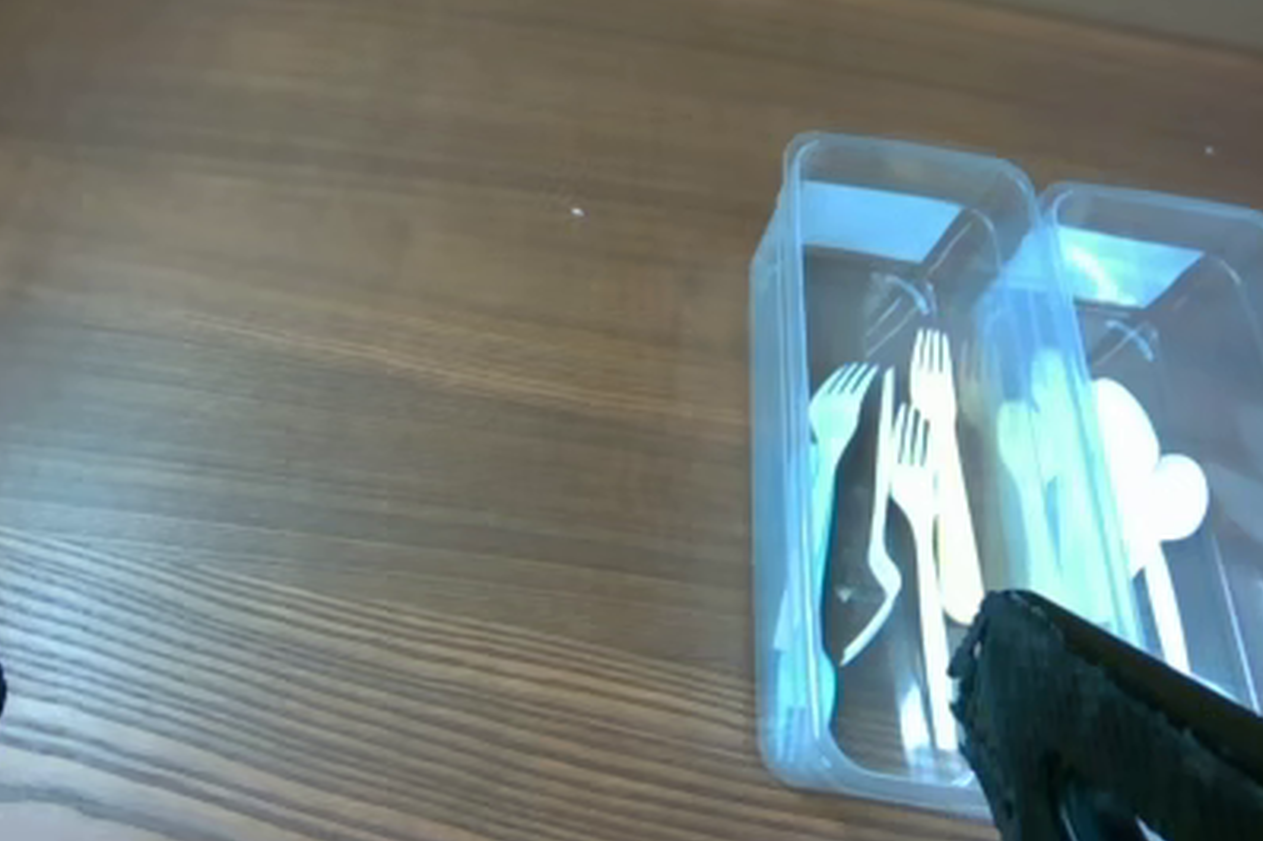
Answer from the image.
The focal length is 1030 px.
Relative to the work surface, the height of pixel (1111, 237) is 62 mm.
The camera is 504 mm above the work surface.
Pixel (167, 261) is 0 mm above the work surface.
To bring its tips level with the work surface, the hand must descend 406 mm.
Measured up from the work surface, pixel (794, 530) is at 41 mm.
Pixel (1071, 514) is 38 mm above the work surface.
